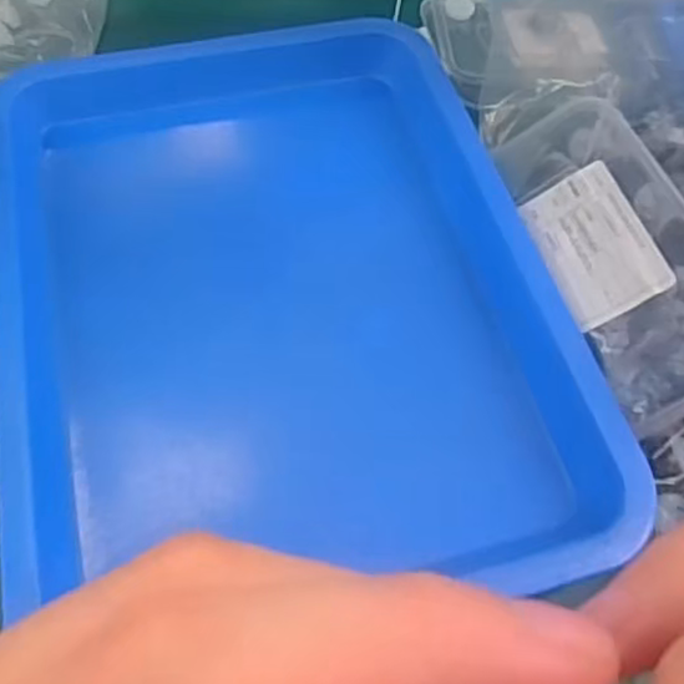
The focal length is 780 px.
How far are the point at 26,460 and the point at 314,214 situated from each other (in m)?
0.216

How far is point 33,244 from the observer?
38.6 cm

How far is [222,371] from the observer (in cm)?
43.9

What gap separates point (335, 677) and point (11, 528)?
0.283 meters

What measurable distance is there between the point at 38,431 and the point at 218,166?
0.201 meters

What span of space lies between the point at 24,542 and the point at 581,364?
250 millimetres

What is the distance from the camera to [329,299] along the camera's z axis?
448mm

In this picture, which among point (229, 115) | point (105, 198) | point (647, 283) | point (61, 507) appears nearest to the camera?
point (61, 507)

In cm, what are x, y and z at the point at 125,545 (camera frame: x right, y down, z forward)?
(-10.7, 9.8, 40.4)

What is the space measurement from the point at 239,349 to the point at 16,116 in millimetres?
178

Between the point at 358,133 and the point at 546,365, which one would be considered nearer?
the point at 546,365

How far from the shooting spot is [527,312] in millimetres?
394

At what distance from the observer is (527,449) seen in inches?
15.29

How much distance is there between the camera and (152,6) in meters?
0.565

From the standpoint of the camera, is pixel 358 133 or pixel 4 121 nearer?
pixel 4 121

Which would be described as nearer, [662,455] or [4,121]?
[662,455]

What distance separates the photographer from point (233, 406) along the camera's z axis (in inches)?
17.36

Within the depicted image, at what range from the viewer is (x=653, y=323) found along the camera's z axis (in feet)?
1.268

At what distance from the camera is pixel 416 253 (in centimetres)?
44.5

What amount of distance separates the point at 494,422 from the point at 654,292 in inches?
3.88

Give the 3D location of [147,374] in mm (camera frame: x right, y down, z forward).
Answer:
(-103, 16, 421)

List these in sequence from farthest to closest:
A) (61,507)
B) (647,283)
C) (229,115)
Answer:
1. (229,115)
2. (647,283)
3. (61,507)

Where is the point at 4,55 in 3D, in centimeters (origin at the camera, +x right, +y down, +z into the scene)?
(-21.2, -17.9, 46.2)
